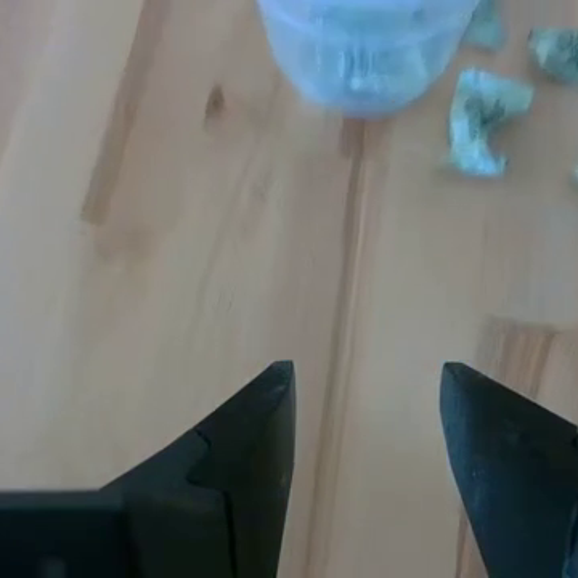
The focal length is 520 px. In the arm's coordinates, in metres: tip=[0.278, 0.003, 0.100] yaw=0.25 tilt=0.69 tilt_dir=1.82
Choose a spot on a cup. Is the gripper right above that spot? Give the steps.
Cup: at (360, 52)
Spot straight below the gripper: (349, 428)
Gap right in the image ≈ 0.003 m
Gap up in the image ≈ 0.125 m
Image right, in the arm's axes = (cos(yaw), sin(yaw)) = (cos(0.25), sin(0.25)) = (0.969, 0.247)
Image up, in the arm's axes = (-sin(yaw), cos(yaw)) = (-0.247, 0.969)
Move = gap right × image right + gap up × image up = 0.003 × (0.969, 0.247) + 0.125 × (-0.247, 0.969) = (-0.028, 0.122) m
Goal = tip + move = (0.278, 0.003) + (-0.028, 0.122) = (0.250, 0.125) m
Distance to move = √((-0.028)² + 0.122²) = 0.125 m
Lined up (within 0.02 m)? 0.125 ≥ 0.02, so no
